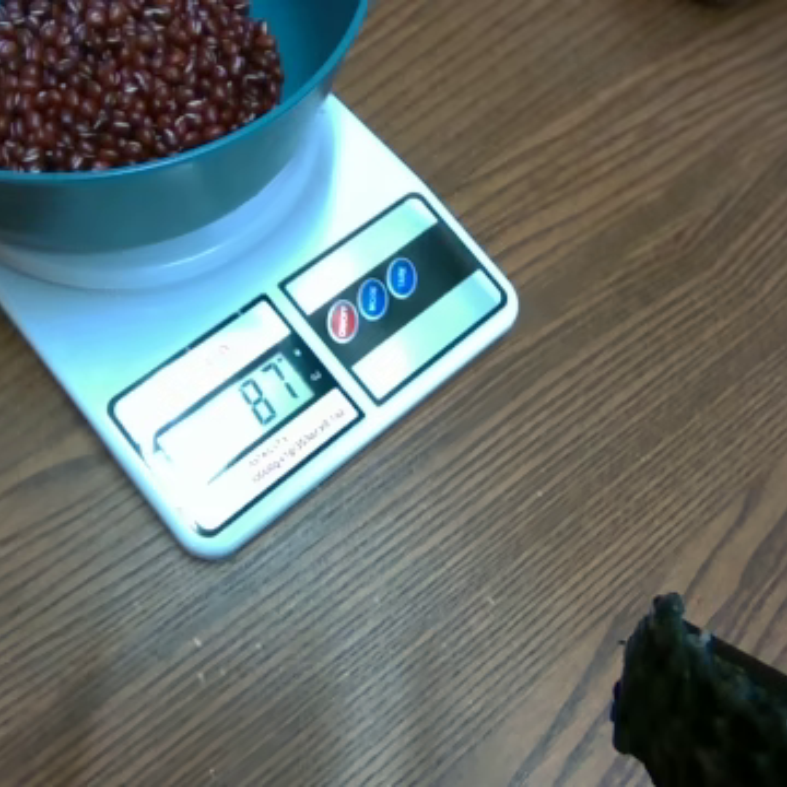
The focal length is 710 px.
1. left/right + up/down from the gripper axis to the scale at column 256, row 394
left: 1.4cm / down: 3.2cm
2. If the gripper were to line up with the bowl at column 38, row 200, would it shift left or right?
left
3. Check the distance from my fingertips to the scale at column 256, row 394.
approx. 14.8cm
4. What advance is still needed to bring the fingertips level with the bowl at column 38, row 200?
approx. 10.9cm
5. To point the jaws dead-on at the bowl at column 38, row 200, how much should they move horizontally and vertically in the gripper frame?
left: 6.5cm / up: 3.9cm
